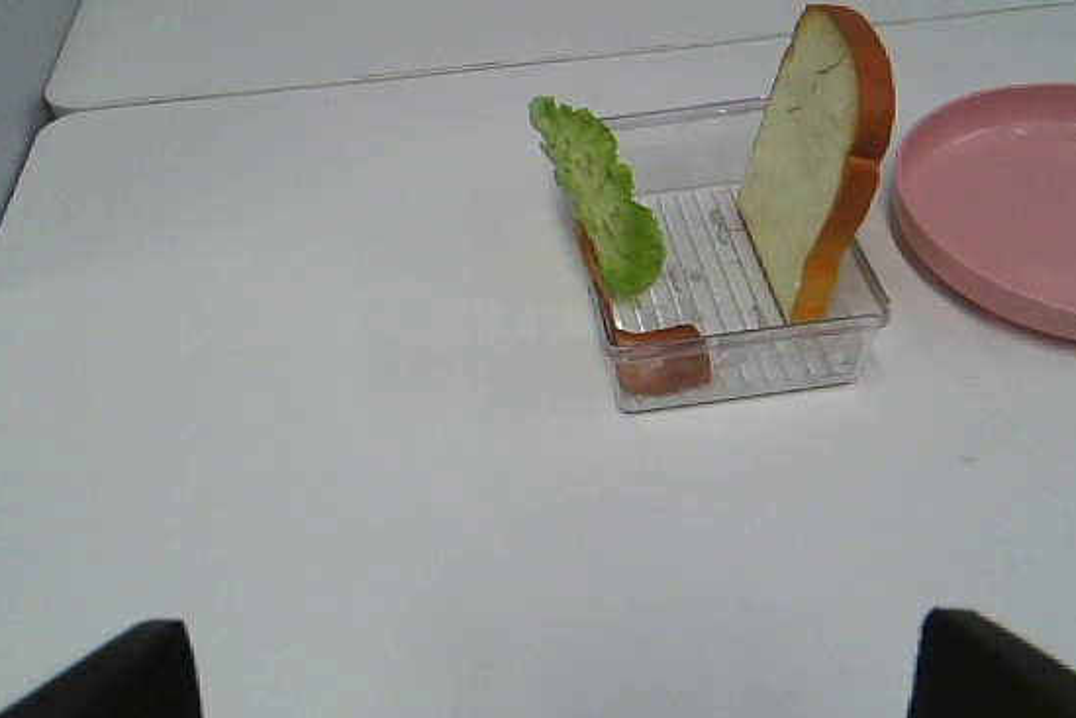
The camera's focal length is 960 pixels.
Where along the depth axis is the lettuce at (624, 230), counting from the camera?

50.1 centimetres.

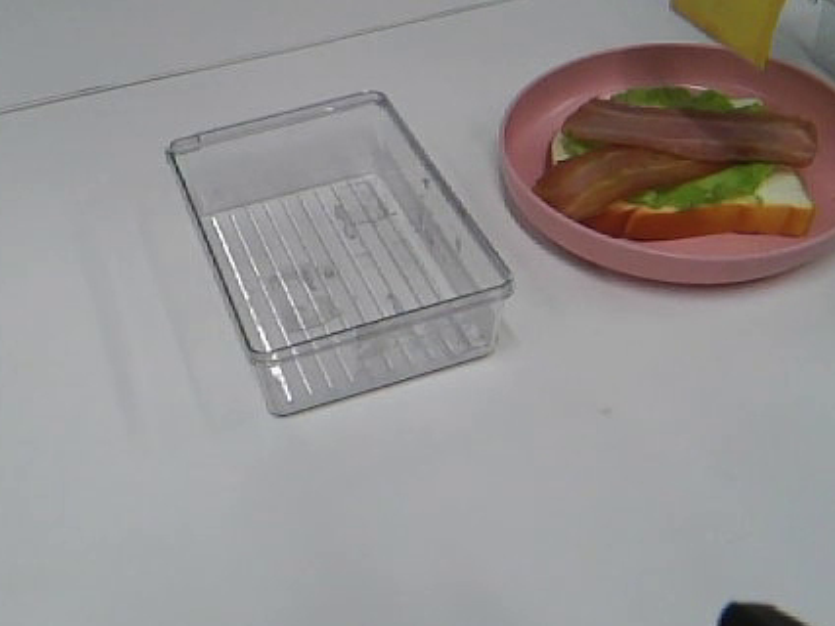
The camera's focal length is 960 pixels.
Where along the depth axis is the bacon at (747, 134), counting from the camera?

54.2 centimetres.

